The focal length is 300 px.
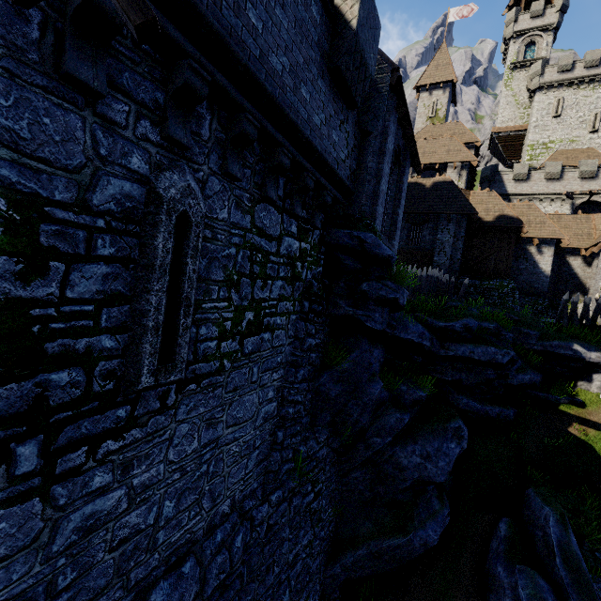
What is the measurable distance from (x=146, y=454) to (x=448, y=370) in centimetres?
1134

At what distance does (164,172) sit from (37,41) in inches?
53.4

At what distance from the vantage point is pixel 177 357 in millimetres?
3947

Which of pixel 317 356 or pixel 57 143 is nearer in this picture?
pixel 57 143

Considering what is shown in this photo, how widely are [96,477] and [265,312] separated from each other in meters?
3.46

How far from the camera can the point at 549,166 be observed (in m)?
33.7

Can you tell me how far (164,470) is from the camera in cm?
421

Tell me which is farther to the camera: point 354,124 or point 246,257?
point 354,124

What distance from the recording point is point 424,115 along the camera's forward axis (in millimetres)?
32219

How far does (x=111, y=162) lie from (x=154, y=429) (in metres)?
3.22

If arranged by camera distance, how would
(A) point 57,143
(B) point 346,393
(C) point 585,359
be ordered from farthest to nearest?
1. (C) point 585,359
2. (B) point 346,393
3. (A) point 57,143

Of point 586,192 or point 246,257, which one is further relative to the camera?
point 586,192

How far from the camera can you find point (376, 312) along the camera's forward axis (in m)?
8.71

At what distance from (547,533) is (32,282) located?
13.6 m

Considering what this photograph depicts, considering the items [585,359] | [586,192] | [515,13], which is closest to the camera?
[585,359]

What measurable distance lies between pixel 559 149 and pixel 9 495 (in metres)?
54.1

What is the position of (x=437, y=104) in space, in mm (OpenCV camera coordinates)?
(14408, -20646, 31688)

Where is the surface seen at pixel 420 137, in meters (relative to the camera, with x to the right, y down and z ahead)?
(11.89, -16.18, 29.84)

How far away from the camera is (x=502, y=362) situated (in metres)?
11.9

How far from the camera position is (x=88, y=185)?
288 cm

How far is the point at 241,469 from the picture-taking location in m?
5.93

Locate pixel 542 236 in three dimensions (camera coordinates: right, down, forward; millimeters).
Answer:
(17816, -4739, 22141)

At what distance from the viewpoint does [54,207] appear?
8.76 feet
